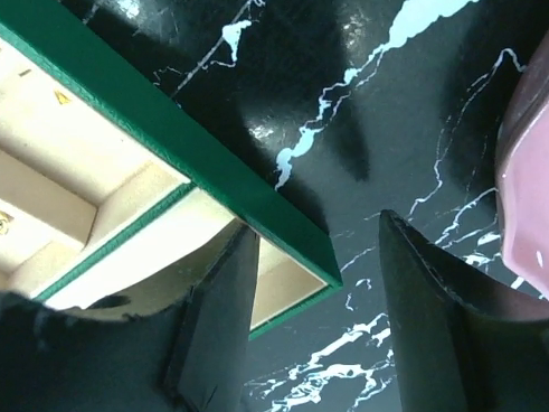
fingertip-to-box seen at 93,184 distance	0.07 m
